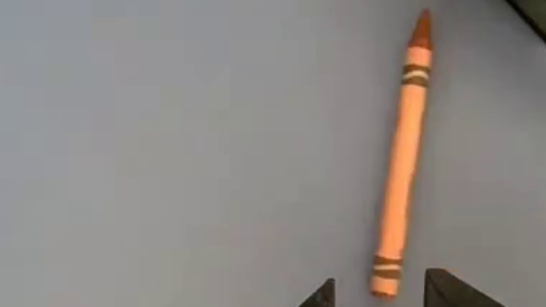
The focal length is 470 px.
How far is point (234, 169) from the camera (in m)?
0.161
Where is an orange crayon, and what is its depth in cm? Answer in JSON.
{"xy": [414, 83], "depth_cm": 14.8}
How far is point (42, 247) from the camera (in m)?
0.172
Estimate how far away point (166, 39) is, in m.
0.164
